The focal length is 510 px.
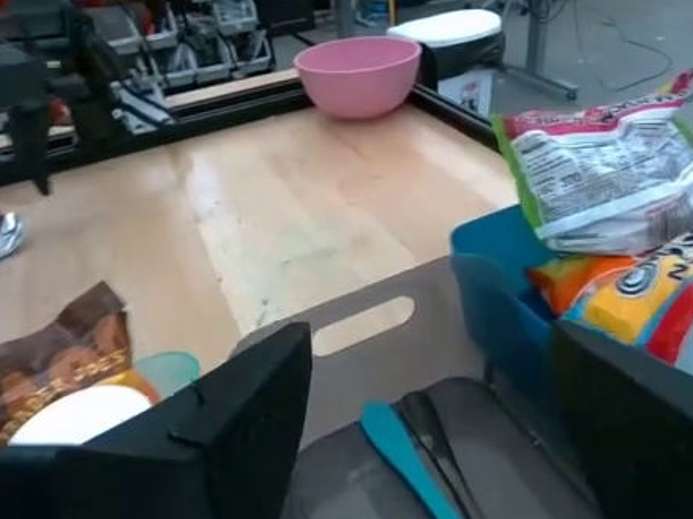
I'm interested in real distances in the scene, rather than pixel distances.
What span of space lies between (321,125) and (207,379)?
582 mm

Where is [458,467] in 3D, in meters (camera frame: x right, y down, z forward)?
(0.056, 0.104, 0.252)

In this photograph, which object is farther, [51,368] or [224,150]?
[224,150]

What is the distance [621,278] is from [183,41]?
2156 millimetres

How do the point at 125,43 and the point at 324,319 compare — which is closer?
the point at 324,319

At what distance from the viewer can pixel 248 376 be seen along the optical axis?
79 millimetres

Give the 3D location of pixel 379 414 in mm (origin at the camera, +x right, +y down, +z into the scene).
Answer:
(19, 85, 281)

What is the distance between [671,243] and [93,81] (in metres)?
0.576

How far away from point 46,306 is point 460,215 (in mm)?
335

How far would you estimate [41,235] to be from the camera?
0.489m

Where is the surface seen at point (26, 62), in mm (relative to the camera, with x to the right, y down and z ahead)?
(-238, -147, 392)

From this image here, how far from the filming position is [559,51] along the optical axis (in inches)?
132.01

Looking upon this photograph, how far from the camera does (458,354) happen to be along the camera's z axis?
0.954ft

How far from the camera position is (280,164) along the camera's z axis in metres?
0.553

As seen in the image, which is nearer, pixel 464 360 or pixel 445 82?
pixel 464 360

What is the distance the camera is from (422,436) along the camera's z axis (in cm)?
26.8

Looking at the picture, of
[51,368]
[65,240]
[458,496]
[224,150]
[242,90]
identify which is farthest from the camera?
[242,90]

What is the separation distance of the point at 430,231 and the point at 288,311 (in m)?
0.139

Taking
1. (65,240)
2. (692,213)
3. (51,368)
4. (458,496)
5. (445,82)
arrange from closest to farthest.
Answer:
(51,368) < (458,496) < (692,213) < (65,240) < (445,82)

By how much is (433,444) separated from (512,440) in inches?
1.60

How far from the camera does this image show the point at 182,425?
0.065 meters

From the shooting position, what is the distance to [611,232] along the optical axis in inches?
10.84

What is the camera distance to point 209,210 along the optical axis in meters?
0.492
